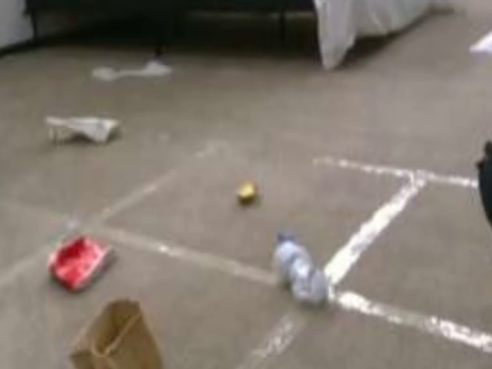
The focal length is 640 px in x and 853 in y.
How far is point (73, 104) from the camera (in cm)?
256.5
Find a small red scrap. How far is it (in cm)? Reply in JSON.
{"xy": [78, 260], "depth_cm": 131.2}
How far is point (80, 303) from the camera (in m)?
1.232
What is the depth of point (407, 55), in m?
2.748
